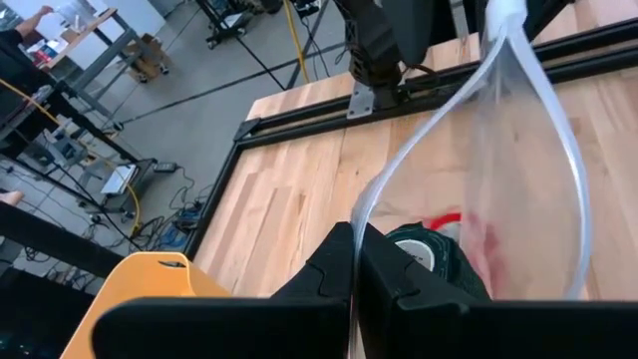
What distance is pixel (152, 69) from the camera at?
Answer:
4.27 m.
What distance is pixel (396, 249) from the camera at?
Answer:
0.08 m.
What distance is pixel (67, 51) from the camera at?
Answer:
3.32 m.
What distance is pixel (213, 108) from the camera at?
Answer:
3.18 m.
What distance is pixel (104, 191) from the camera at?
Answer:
2.79 m.
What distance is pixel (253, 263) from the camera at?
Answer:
0.53 m.
